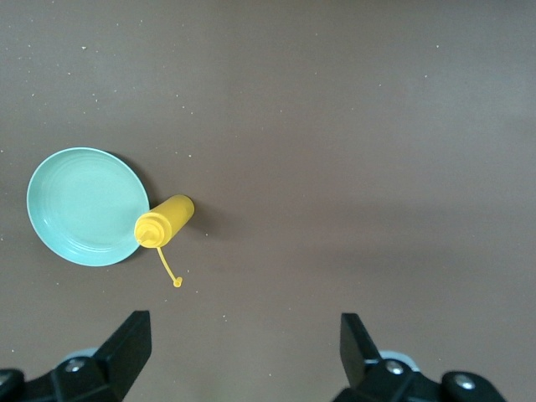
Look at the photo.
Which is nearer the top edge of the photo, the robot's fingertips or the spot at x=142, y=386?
the robot's fingertips
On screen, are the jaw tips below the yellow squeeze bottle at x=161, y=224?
yes
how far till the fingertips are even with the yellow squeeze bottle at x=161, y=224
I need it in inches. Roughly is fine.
10 inches
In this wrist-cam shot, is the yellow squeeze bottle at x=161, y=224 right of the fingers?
no
